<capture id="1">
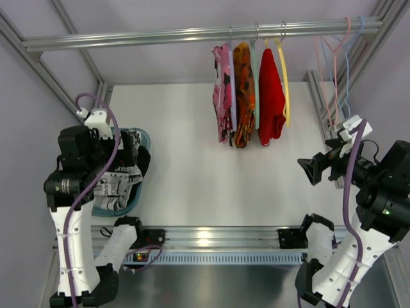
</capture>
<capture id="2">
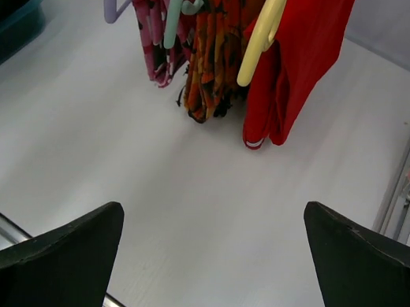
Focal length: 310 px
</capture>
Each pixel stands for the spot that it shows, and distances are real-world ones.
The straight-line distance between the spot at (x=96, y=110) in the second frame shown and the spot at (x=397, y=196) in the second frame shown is 0.566 metres.
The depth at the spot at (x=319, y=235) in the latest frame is 0.128 metres.
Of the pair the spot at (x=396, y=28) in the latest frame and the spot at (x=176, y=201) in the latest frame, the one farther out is the spot at (x=396, y=28) in the latest frame.
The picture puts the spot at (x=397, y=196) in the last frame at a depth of 0.507 metres.
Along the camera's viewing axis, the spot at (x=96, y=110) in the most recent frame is 0.597 metres out.
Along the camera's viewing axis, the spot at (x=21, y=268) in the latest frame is 0.076 metres out.
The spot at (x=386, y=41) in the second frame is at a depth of 0.665 metres.
